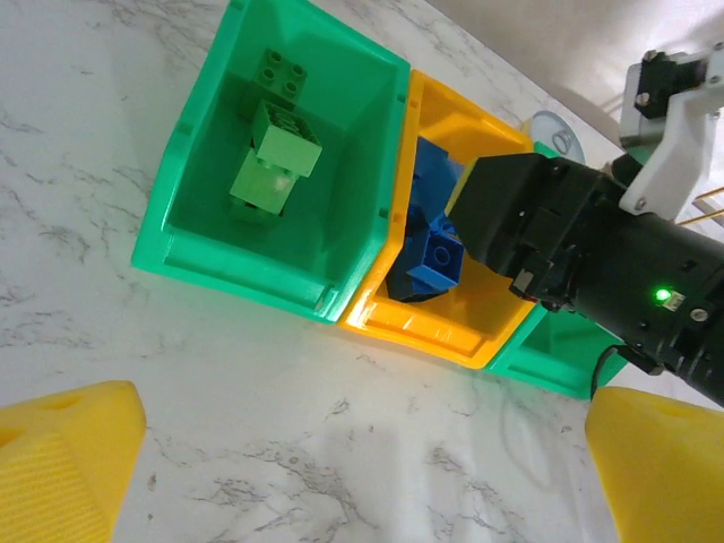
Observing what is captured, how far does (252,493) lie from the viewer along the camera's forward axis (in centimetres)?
25.1

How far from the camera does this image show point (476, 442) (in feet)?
1.113

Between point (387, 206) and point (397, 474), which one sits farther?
point (397, 474)

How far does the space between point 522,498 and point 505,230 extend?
0.798 feet

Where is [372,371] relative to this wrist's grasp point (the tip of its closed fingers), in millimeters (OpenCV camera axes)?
(8, 42, 217)

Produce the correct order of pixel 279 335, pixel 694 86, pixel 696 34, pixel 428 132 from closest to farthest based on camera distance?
pixel 694 86 → pixel 279 335 → pixel 428 132 → pixel 696 34

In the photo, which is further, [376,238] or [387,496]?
[387,496]

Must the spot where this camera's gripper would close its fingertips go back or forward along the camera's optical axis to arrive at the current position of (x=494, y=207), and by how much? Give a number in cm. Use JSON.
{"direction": "forward", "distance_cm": 12.5}

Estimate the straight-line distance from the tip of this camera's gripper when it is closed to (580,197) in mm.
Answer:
141

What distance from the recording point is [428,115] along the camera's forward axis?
330 millimetres

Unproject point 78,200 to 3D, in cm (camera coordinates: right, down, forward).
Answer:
(-16.0, -3.9, 25.0)

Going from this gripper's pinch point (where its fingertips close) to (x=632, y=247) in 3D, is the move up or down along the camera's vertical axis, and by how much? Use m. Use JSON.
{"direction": "up", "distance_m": 0.039}

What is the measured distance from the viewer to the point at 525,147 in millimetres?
346

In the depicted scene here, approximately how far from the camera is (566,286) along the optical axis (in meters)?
0.207

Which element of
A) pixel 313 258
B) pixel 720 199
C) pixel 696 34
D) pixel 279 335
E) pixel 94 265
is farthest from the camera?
pixel 720 199

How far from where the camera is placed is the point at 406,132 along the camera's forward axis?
0.282 meters

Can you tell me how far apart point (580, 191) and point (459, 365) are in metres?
0.200

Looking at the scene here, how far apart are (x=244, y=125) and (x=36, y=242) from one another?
149 mm

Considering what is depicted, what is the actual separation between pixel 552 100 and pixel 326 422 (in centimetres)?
47.7

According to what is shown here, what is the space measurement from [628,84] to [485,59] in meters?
0.330

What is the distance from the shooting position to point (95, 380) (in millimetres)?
229

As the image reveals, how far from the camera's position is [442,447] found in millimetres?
323

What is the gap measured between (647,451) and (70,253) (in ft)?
0.879

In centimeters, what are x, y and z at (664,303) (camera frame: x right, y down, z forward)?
(12.0, 1.3, 17.3)

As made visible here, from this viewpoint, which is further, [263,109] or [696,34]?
[696,34]

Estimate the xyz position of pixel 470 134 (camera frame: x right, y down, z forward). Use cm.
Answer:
(8.5, -10.5, 34.2)

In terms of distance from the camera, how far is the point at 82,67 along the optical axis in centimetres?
27.1
